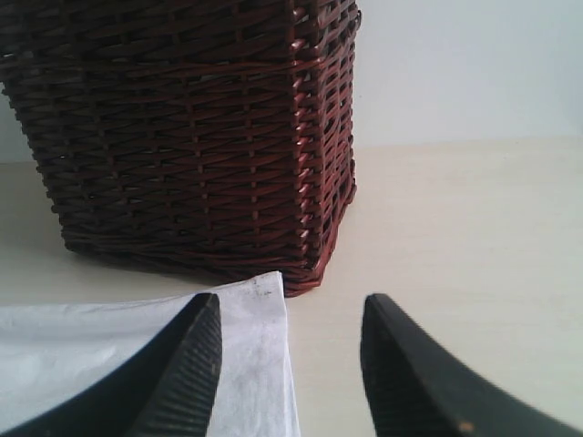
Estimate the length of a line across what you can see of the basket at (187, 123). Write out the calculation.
True size ≈ 31.0 cm
Opposite edges: (31, 147), (351, 147)
Size in the image = 351 - 31 = 320 px
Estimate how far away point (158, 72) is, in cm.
33.5
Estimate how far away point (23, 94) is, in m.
0.394
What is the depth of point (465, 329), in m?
0.364
